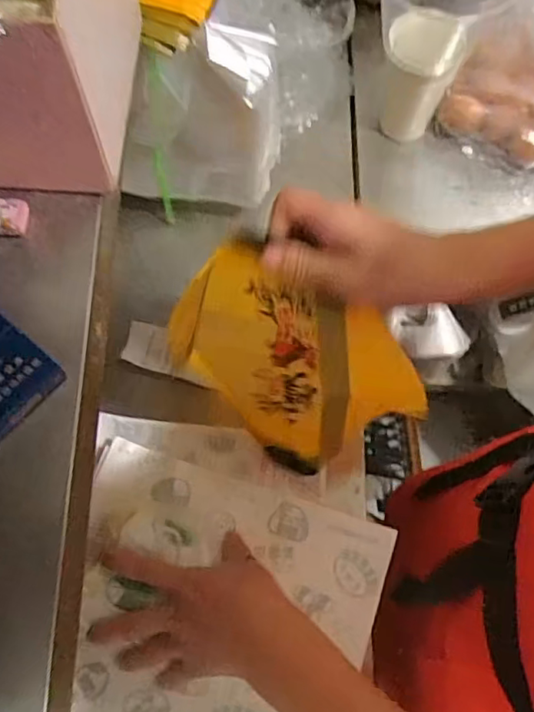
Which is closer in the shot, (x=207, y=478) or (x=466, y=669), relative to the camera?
(x=466, y=669)

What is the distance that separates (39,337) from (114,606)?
9.72 inches

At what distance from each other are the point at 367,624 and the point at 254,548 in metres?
0.12

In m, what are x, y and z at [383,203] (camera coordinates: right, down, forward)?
(0.142, -0.182, 0.742)

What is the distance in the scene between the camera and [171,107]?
0.55m

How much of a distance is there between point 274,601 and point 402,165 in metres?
0.56

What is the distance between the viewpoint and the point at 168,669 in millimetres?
431

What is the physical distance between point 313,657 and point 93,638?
0.20 metres

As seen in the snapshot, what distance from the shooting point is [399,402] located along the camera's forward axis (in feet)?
1.46

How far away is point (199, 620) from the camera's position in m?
0.40

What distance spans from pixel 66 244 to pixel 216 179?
322 mm

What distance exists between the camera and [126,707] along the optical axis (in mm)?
455

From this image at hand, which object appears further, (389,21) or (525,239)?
(389,21)

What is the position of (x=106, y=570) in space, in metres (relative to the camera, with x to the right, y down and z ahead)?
(-0.132, 0.176, 0.455)

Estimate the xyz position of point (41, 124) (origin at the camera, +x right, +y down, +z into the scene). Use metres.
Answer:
(-0.113, -0.114, 0.308)

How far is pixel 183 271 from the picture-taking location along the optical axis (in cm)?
76.0

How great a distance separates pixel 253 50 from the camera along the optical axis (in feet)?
1.76

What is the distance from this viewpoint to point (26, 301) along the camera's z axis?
324 millimetres

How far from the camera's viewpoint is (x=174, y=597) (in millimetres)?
423

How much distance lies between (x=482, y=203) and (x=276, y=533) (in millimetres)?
464

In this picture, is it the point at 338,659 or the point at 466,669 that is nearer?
the point at 338,659

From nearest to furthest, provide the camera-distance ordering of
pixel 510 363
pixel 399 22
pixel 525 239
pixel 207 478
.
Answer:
pixel 525 239 → pixel 207 478 → pixel 399 22 → pixel 510 363

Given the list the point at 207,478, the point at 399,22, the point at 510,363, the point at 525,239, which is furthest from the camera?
the point at 510,363
